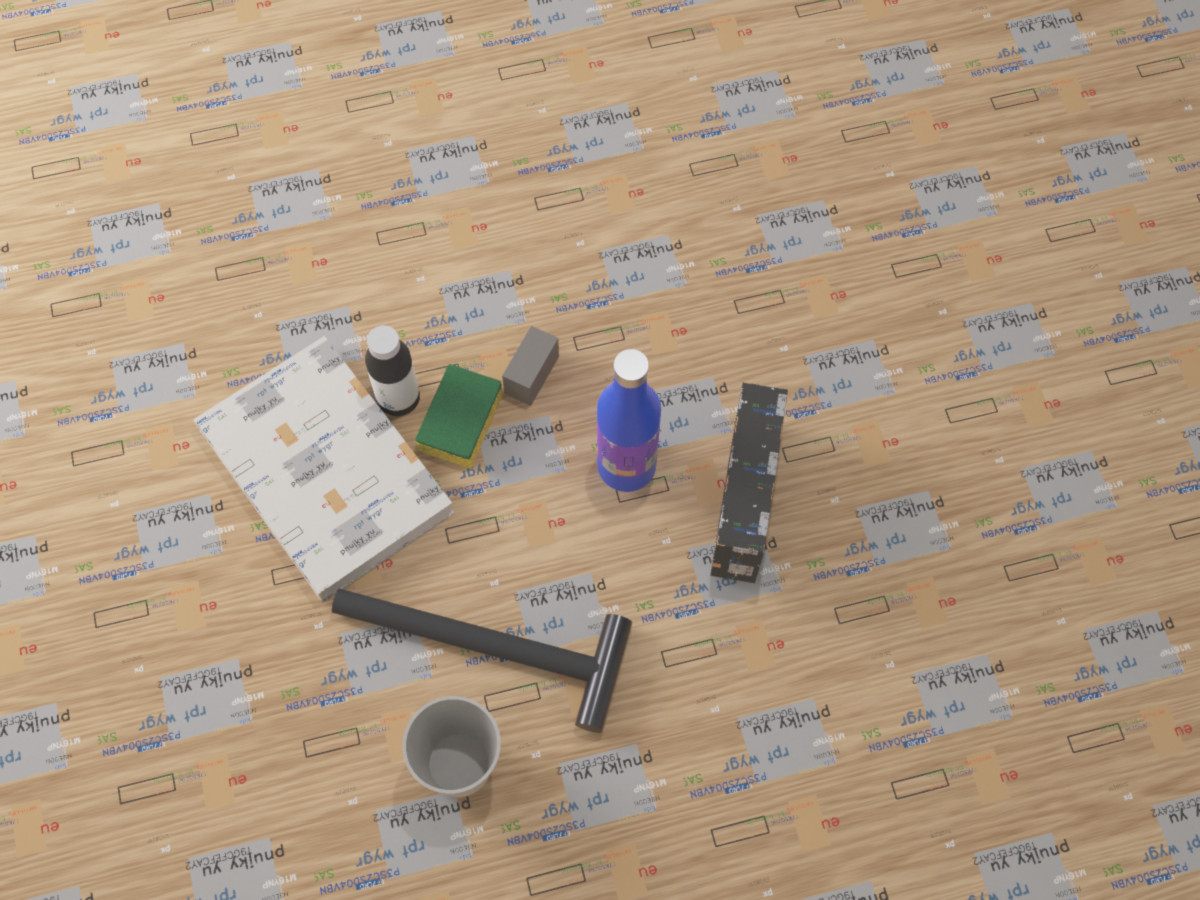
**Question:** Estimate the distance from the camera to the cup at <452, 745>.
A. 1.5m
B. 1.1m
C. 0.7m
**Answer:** A

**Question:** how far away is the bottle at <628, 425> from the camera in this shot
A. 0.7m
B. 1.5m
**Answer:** B

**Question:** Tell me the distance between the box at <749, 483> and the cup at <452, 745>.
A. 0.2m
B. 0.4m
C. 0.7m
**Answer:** B

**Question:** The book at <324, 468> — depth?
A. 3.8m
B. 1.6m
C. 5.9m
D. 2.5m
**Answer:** B

